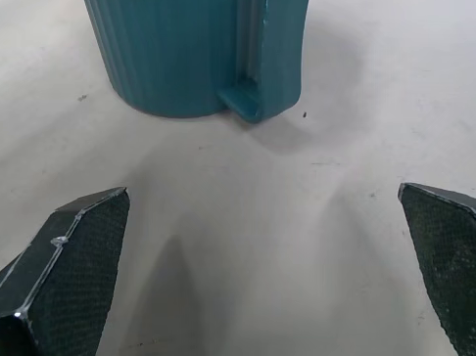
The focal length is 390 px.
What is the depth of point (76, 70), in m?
0.179
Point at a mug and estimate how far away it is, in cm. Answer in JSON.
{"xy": [195, 14], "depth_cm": 12.2}
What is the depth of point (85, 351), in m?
0.071
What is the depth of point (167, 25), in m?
0.125
